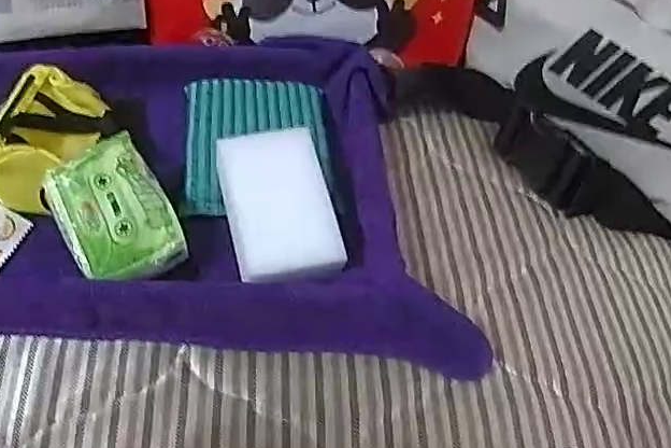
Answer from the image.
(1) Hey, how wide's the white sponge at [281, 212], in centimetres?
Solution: 5.3 cm.
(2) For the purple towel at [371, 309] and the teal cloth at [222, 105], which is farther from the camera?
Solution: The teal cloth.
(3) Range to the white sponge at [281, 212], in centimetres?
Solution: 32.5 cm.
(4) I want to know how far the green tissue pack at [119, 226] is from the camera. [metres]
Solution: 0.326 m.
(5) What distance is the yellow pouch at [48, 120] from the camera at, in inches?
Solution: 15.2 in.
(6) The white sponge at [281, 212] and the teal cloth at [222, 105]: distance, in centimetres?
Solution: 11.8 cm.
